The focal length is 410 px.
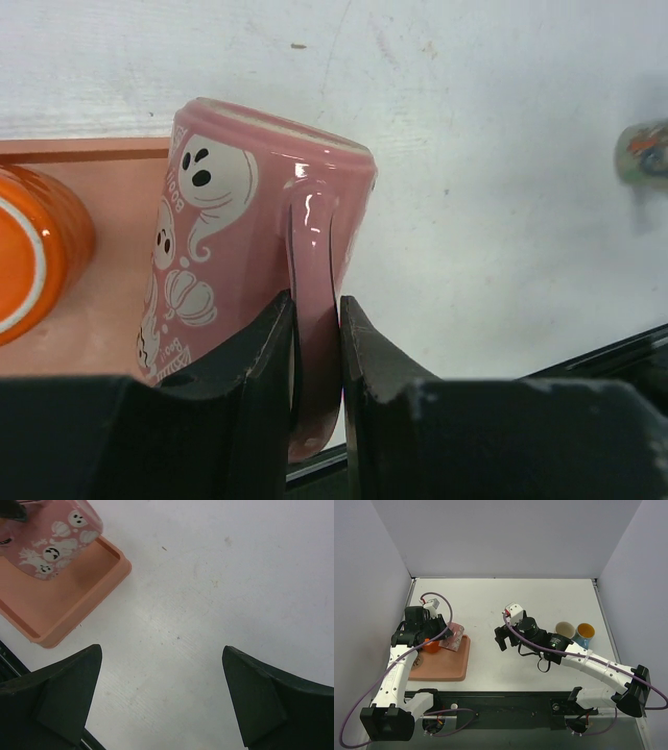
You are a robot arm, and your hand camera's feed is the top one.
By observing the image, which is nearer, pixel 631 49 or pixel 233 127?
pixel 233 127

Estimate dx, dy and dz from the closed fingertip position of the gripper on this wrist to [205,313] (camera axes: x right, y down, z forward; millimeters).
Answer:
(-42, 5, 4)

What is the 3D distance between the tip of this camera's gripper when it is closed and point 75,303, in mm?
197

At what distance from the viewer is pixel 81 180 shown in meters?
0.25

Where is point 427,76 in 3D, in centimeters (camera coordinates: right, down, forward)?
(8.6, -15.9, 36.4)

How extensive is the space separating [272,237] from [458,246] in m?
0.30

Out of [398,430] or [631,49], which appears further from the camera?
[631,49]

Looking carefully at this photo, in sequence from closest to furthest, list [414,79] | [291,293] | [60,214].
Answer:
[291,293]
[60,214]
[414,79]

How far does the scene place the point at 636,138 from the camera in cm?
46.7

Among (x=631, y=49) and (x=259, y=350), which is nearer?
(x=259, y=350)

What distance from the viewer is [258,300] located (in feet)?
0.48

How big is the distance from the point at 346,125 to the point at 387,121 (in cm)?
4.1

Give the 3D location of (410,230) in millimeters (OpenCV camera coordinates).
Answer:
(72, -22, 377)

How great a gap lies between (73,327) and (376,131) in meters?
0.27

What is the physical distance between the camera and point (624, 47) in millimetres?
468

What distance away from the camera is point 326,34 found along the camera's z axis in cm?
32.1

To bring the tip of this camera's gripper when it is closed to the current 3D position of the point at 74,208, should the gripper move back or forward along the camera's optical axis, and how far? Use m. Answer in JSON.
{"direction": "forward", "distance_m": 0.081}

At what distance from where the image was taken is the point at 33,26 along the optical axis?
244 mm

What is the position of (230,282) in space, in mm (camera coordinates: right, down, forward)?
(-36, 10, 146)

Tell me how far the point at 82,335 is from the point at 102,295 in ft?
0.09

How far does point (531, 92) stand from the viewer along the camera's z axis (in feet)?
1.37

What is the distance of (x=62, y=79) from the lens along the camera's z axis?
25.3 cm

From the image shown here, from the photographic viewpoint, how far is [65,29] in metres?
0.25

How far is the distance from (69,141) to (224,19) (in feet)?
0.45

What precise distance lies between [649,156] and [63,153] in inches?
21.84

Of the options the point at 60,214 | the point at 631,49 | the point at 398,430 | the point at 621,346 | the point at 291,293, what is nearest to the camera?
the point at 398,430

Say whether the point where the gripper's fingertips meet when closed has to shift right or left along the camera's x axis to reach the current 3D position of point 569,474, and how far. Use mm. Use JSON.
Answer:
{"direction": "right", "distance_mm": 22}
